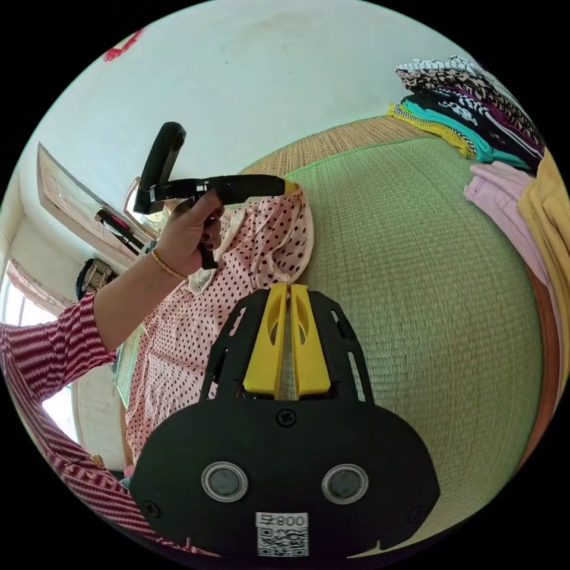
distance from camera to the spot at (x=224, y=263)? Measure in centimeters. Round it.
36 cm

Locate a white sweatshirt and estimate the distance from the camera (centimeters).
There isn't a white sweatshirt in this view.

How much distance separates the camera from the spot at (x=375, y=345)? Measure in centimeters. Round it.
16 cm

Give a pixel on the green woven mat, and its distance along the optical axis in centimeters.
(x=409, y=285), 17 cm

